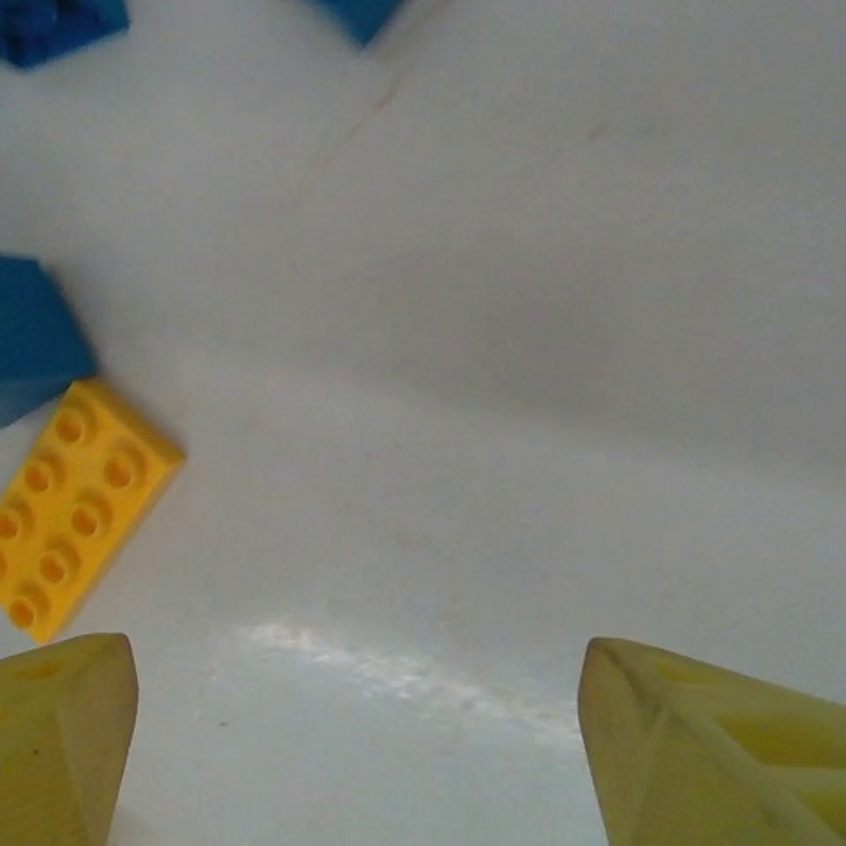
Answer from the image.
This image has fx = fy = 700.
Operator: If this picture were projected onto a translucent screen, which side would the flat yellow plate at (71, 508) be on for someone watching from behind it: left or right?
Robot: right
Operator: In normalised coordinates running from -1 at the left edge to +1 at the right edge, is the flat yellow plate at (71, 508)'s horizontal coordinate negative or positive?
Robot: negative
